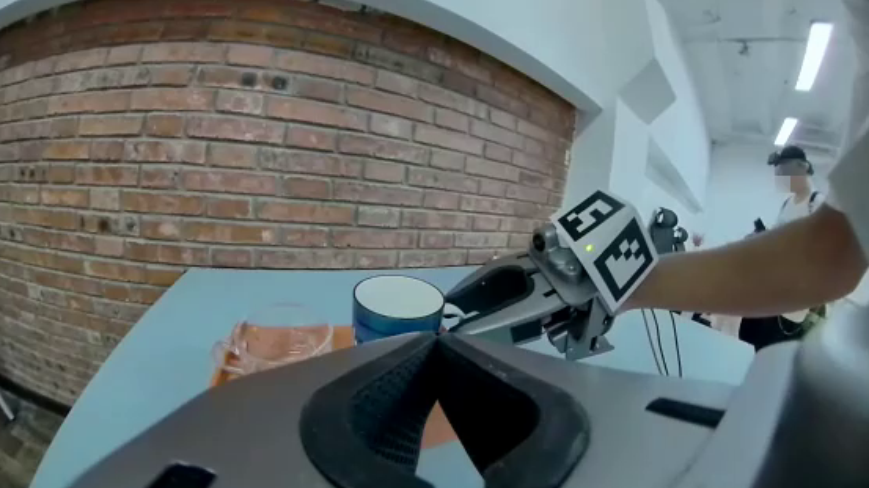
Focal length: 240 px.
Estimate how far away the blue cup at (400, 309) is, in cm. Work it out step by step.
Physical size ≈ 6.7 cm
Opposite edges: (354, 309), (443, 309)
Size in the image = 443 - 354 = 89 px
Distance = focal length × physical size / size in the image = 240 × 6.7 / 89 = 18.1 cm
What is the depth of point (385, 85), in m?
0.541
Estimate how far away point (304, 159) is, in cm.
49.5
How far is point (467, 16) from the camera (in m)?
0.454
